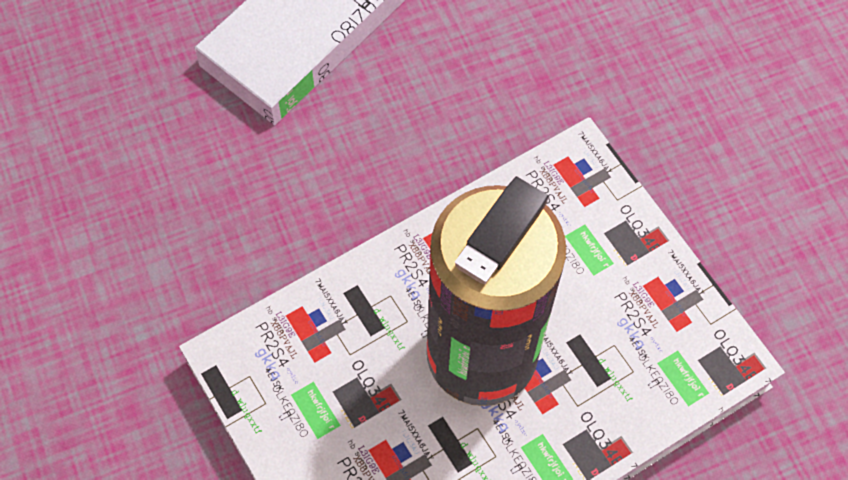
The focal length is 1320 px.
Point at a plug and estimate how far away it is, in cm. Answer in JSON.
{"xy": [501, 230], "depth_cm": 50.4}
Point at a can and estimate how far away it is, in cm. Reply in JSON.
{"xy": [495, 313], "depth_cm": 50.8}
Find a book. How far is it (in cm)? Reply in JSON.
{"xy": [586, 396], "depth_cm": 62.6}
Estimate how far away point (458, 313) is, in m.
0.521
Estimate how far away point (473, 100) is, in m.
0.718
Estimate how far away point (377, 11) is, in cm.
72.2
